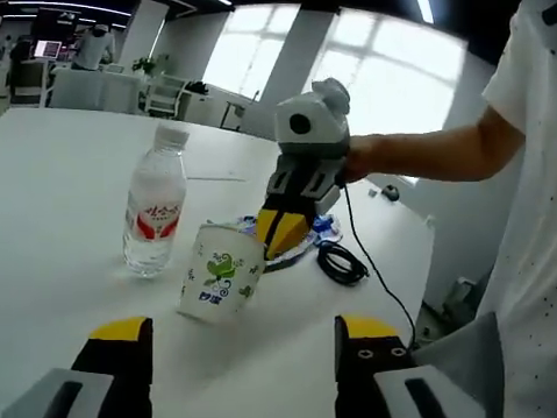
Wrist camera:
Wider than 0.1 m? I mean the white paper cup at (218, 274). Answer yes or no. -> No.
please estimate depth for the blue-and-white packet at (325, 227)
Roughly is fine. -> About 0.57 m.
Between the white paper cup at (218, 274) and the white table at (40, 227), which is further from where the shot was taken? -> The white table.
